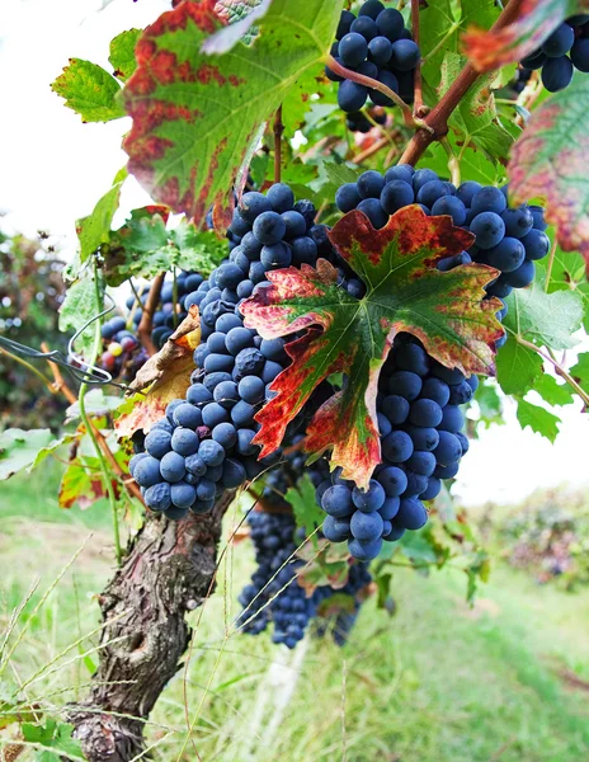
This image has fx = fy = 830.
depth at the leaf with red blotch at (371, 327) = 41.7 centimetres
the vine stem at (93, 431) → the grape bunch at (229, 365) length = 16.4 centimetres
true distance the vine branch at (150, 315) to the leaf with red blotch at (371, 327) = 22.6 centimetres
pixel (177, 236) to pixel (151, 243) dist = 1.7 centimetres
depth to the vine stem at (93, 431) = 56.3 centimetres
